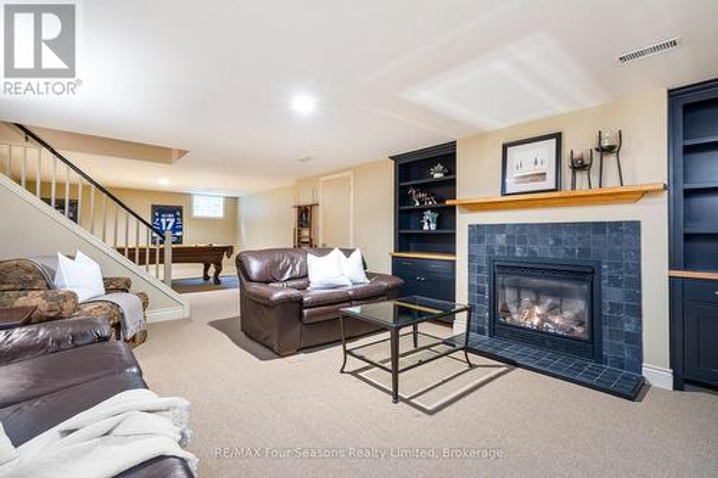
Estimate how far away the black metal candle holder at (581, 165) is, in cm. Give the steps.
Endpoints: (573, 149), (573, 190)
True size ≈ 36.0 cm
Size in pixels = 190 − 149 = 41 px
Focal length ≈ 340 px
Distance from the camera = focal length × true size / size in pixels = 340 × 36.0 / 41 = 298.5 cm
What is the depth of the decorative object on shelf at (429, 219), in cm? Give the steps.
Endpoints: (429, 209), (429, 230)
True size ≈ 28.7 cm
Size in pixels = 230 − 209 = 21 px
Distance from the camera = focal length × true size / size in pixels = 340 × 28.7 / 21 = 464.7 cm
